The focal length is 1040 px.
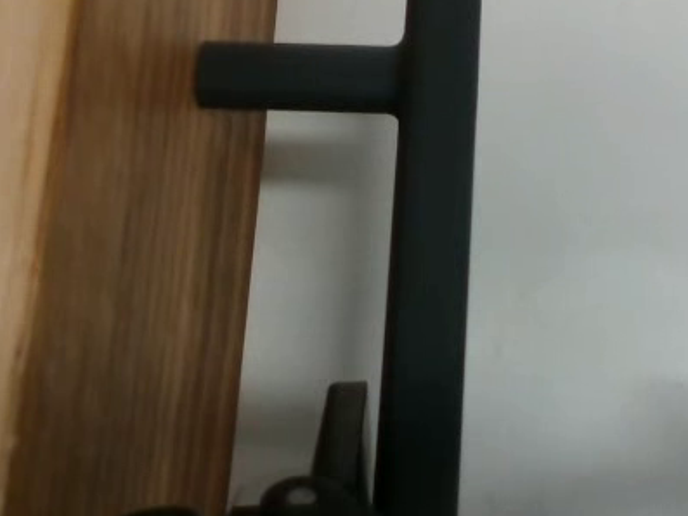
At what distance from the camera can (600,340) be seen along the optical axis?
23.3cm

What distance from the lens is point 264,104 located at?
0.206 meters

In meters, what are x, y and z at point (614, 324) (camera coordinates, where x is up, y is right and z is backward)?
(-0.015, 0.061, -0.234)

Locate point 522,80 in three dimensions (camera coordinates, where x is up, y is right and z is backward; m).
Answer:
(0.044, 0.044, -0.255)

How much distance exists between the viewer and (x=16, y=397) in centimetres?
12.7

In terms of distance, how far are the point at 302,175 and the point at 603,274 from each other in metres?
0.077

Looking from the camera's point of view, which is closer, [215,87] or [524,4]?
[215,87]

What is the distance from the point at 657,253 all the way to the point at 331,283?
0.250 ft

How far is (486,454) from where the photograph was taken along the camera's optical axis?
9.03 inches

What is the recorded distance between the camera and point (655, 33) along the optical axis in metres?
0.254

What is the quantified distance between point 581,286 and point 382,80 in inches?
2.81

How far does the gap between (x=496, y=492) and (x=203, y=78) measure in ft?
0.350

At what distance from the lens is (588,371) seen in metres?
0.232

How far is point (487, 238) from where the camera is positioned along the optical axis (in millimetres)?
245

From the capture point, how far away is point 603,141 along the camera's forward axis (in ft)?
0.813

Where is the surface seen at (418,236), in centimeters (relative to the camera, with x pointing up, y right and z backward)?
(0.4, 1.3, -18.7)

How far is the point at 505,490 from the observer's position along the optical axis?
0.742 ft

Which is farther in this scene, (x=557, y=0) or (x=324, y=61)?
(x=557, y=0)

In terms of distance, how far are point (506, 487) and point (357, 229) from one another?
0.232 feet

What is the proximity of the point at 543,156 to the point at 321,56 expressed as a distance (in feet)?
0.231

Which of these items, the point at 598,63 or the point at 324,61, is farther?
the point at 598,63
